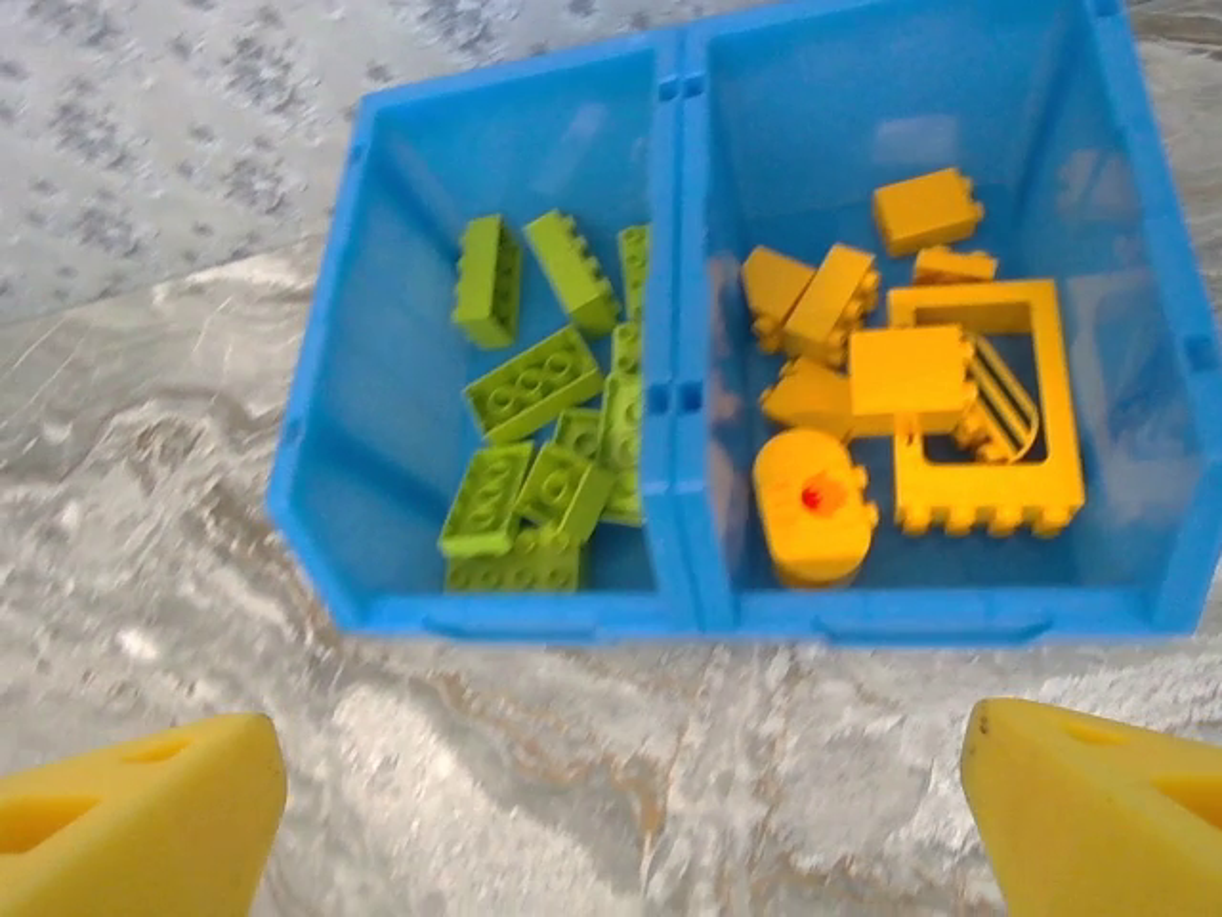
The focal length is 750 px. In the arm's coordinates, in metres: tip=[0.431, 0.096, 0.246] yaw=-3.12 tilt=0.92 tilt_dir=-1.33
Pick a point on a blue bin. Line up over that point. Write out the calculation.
Blue bin: at (316, 488)
Where the gripper would land: (787, 786)
Offset right in the picture ≈ -0.154 m
Offset up in the picture ≈ 0.106 m
Picture right, in the arm's axes = (cos(yaw), sin(yaw)) = (cos(-3.12), sin(-3.12)) = (-1.000, -0.022)
Picture up, in the arm's axes = (-sin(yaw), cos(yaw)) = (0.022, -1.000)
Move = offset right * picture right + offset up * picture up = -0.154 * (-1.000, -0.022) + 0.106 * (0.022, -1.000) = (0.156, -0.103) m
Target = tip + move = (0.431, 0.096) + (0.156, -0.103) = (0.587, -0.007) m
Distance to move = sqrt(0.156^2 + (-0.103)^2) = 0.187 m
Lined up already (within 0.02 m)? 0.187 >= 0.02, so no
